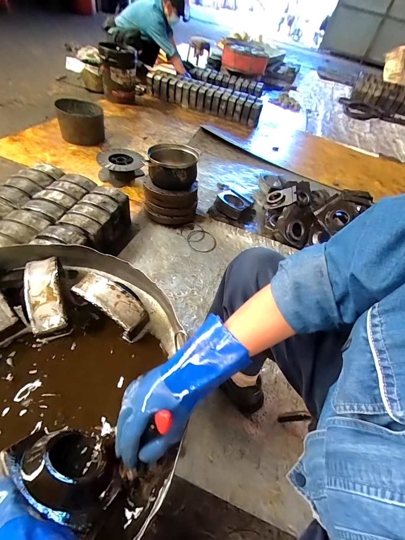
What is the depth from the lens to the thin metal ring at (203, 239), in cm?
122.5
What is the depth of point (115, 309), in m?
0.517
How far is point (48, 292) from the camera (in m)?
0.508
